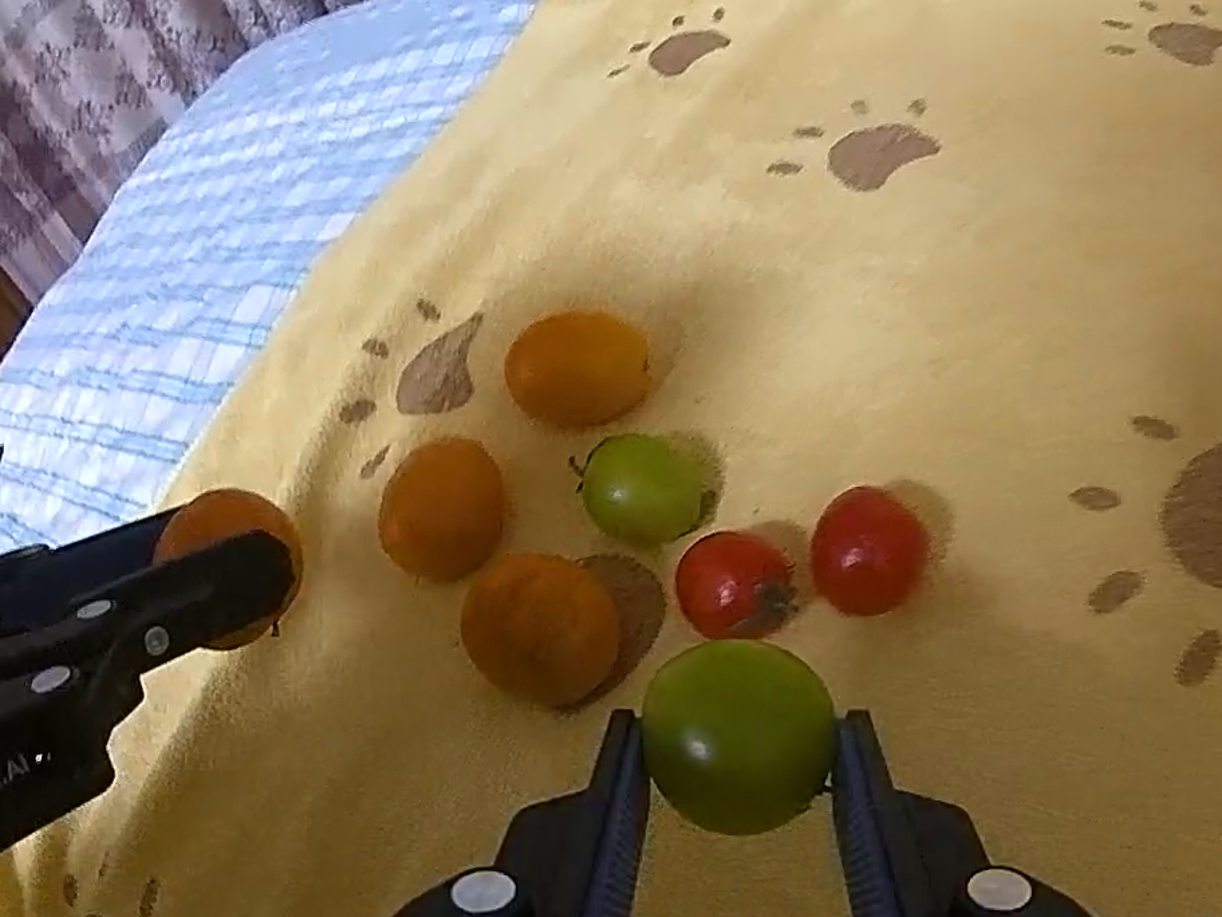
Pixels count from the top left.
Question: Test: the smaller green fruit at 642,484 width greater than 6.1 centimeters?
A) Yes
B) No
Answer: B

Question: What distance separates the smaller green fruit at 642,484 from the camera?
A) 11.4 centimeters
B) 37.5 centimeters
C) 20.6 centimeters
D) 6.3 centimeters
Answer: C

